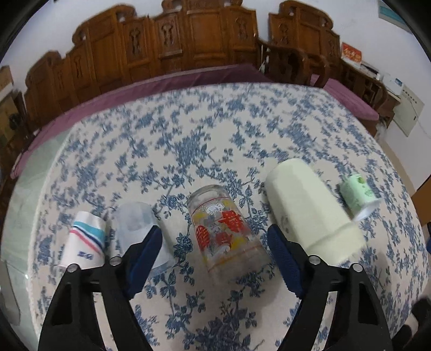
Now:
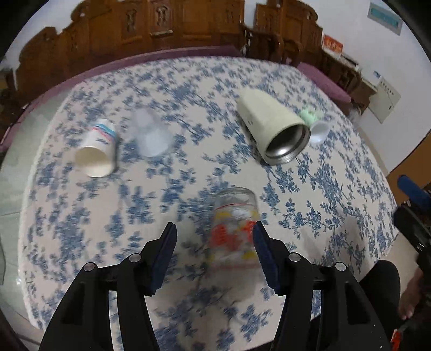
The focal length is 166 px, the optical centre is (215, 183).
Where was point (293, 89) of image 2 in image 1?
[330, 127]
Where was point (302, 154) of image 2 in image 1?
hidden
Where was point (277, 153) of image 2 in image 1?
hidden
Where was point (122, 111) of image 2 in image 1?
[113, 182]
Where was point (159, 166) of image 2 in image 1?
[160, 284]
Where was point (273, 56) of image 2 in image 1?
[298, 77]
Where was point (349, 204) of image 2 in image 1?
[382, 292]
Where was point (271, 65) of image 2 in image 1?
[298, 90]
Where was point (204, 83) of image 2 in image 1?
[218, 132]
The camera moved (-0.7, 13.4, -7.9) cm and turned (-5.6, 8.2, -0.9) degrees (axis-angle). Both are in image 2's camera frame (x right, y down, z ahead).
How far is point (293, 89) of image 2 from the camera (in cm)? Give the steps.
In image 1: (330, 127)
Lens distortion: too large to triangulate
Depth ~ 44.5 cm
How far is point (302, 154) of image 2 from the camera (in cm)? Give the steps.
In image 1: hidden, so can't triangulate
Depth ~ 29.4 cm
